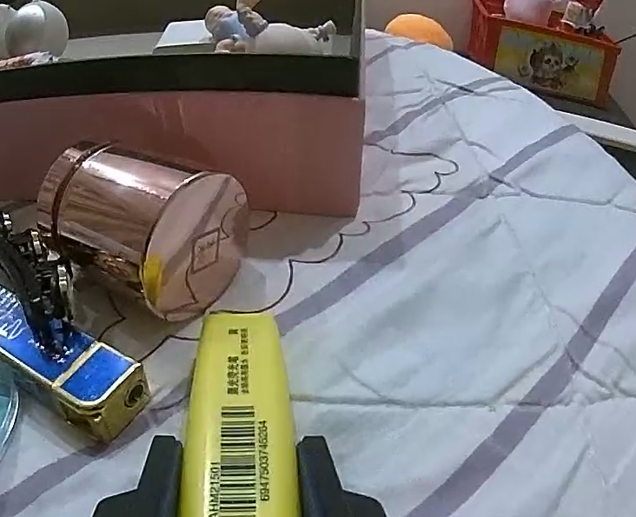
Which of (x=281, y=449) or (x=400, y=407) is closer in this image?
(x=281, y=449)

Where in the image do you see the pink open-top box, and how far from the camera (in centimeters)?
(157, 132), 17.2 centimeters

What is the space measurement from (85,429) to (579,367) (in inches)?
5.31

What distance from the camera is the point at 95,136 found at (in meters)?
0.174

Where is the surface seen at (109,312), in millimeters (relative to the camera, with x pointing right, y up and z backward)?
(-61, -15, -149)

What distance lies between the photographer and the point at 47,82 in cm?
16.2

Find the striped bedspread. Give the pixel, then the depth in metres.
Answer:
(506, 333), 0.147 metres

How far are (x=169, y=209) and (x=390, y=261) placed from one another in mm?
72

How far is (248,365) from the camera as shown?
0.124 metres

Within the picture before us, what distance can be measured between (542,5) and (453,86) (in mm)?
942

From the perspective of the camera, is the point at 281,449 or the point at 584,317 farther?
the point at 584,317

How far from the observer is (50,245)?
0.476 ft

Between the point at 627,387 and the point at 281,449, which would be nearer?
the point at 281,449

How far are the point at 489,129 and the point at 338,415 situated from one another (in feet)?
0.563

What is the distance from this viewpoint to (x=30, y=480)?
106 millimetres

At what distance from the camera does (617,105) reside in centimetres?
108.3

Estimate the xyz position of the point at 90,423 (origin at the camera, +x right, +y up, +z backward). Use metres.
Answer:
(-0.053, -0.039, -0.114)

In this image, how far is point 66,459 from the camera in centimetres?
11.2

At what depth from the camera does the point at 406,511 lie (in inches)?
4.18
